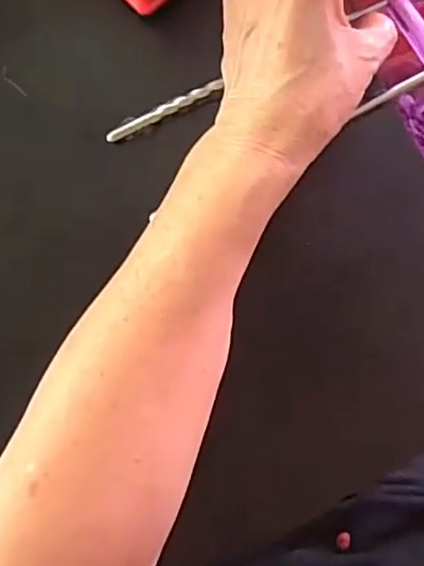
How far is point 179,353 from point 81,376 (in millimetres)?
41

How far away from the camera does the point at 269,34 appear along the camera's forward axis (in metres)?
0.273

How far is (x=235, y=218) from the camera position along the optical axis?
271 millimetres

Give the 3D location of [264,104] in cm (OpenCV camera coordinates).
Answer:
(2.4, -8.1, 27.2)

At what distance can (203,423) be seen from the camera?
0.304m

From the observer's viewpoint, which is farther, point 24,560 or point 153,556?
point 153,556

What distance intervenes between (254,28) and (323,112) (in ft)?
0.170

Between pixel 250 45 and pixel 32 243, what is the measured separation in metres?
0.204

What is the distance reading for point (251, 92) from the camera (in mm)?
277

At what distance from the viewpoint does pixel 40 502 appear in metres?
0.264

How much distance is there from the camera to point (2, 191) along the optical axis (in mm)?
401

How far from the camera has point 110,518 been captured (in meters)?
0.271

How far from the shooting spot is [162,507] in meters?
0.293

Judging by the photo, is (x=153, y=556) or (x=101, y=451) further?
(x=153, y=556)

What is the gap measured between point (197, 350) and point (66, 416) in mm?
58

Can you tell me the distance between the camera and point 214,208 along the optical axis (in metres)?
0.270

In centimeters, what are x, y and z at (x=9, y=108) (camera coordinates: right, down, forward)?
(-12.6, -11.0, 39.6)

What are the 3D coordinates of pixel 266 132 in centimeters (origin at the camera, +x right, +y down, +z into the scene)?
(2.5, -6.7, 27.0)

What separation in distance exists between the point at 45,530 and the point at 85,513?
15 millimetres

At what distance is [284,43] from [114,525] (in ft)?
0.713
